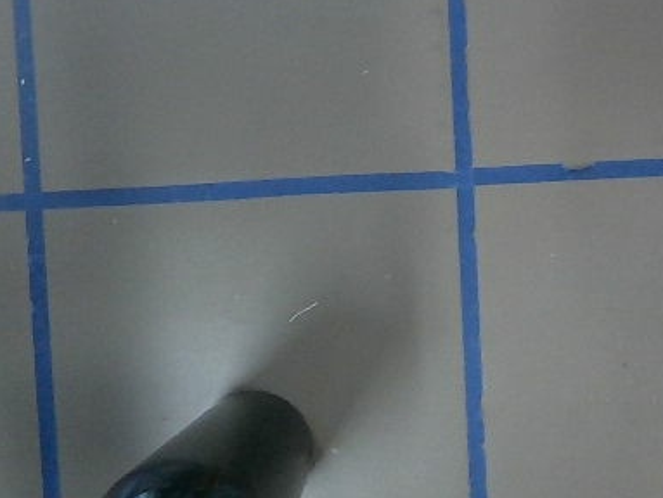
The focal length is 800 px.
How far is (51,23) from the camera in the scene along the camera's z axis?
454mm

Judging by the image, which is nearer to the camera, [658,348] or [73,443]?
[658,348]

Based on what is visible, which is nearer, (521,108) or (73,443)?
(521,108)

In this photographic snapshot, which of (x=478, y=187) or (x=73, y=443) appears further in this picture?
(x=73, y=443)

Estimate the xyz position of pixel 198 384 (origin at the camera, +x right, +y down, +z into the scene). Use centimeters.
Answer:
(-7.4, 7.6, 45.4)

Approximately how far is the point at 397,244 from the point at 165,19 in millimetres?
177

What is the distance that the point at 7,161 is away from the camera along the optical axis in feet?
1.51

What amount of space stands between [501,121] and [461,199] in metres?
0.05

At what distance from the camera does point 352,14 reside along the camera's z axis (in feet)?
1.43

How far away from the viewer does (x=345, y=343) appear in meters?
0.44

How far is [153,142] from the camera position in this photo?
451 millimetres

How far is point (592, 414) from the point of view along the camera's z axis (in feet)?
1.41

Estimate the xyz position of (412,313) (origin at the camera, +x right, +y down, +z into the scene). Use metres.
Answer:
(0.045, 0.036, 0.439)

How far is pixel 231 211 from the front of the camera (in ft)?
1.47

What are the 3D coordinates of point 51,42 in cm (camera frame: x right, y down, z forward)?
(-15.4, -11.4, 45.4)

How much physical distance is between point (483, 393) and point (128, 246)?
0.21m

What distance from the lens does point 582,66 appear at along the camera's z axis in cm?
42.3

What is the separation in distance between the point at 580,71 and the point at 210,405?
0.902 ft

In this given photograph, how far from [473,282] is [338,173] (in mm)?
95

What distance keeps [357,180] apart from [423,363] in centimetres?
10.8

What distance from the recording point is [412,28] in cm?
43.2
